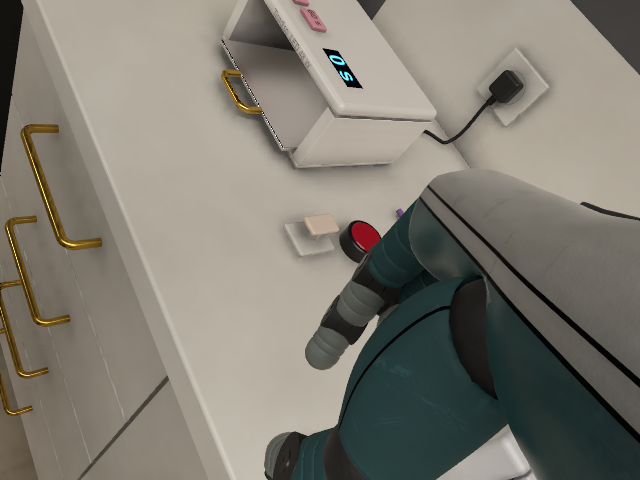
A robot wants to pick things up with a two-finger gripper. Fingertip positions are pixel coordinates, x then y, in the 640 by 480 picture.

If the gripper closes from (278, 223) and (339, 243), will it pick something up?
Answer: Yes

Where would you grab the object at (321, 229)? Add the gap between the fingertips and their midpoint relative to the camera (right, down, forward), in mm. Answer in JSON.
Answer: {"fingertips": [[301, 219], [320, 254]], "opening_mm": 43, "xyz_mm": [-10, -4, 515]}

